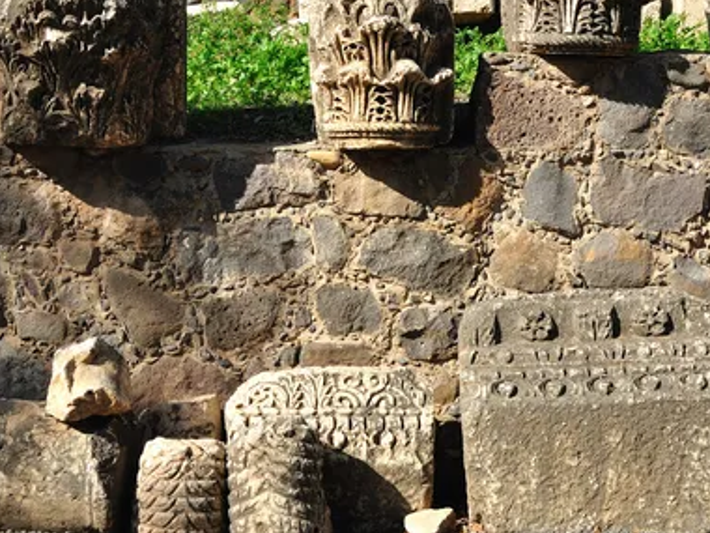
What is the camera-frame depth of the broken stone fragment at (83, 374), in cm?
412.1
